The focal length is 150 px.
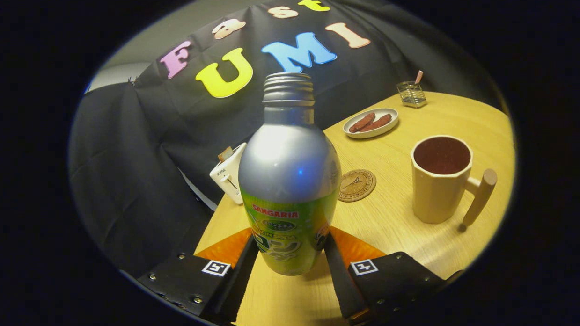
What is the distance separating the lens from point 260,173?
0.075 meters

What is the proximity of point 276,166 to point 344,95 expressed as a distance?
0.767m

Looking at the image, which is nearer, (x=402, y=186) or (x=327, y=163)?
(x=327, y=163)

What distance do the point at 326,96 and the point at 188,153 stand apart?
804 mm

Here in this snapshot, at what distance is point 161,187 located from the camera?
0.577 metres

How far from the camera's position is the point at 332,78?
2.084 ft

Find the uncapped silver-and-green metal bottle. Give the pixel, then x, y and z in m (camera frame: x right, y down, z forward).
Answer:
(289, 180), at (0.000, 0.010, 0.072)

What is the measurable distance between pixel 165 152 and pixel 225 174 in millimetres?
630

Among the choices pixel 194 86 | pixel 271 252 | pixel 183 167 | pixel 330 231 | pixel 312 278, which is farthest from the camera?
pixel 183 167

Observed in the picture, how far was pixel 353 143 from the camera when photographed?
43.6 cm

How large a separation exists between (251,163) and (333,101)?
28.79 inches

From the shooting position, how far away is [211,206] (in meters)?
0.827

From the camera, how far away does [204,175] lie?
78.1 centimetres

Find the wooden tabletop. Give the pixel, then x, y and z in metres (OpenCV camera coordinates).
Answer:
(400,213), at (0.170, 0.088, 0.180)

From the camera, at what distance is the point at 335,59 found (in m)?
0.591

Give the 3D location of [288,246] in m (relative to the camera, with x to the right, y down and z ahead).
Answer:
(-0.002, 0.068, 0.093)

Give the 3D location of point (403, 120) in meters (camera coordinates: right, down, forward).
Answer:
(0.360, -0.158, 0.372)

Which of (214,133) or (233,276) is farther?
(214,133)

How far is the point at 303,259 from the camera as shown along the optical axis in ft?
0.348
